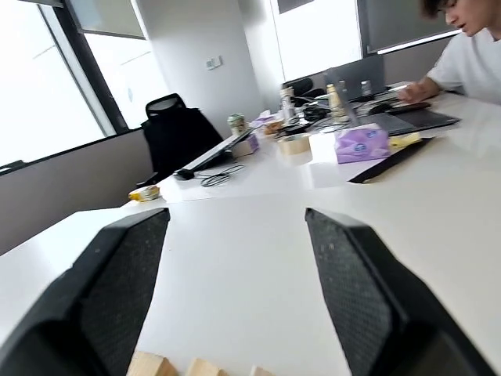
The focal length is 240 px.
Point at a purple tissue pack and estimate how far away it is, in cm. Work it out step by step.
Pixel: (364, 142)
Edges: (359, 126), (364, 160)
Apparent span = sqrt((364 - 359)**2 + (160 - 126)**2) = 34 px
Actual span ~ 8.1 cm
Distance from the camera = focal length * actual span / apparent span = 240 * 8.1 / 34 = 57.2 cm
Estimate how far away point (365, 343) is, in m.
0.06
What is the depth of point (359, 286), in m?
0.06
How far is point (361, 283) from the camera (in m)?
0.06
